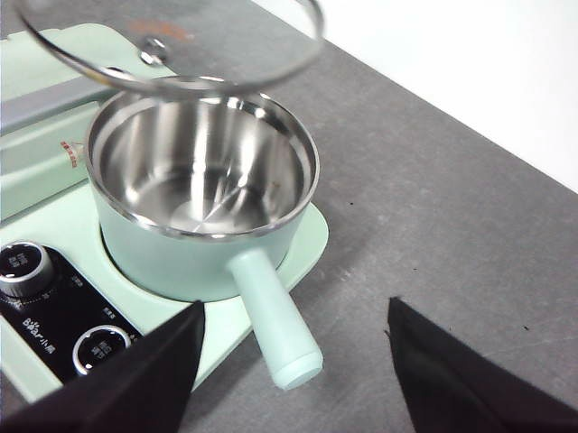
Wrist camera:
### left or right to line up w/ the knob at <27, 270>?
left

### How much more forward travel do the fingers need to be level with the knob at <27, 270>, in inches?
5.2

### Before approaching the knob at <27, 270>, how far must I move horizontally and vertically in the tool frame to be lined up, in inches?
6.9 left; 2.3 down

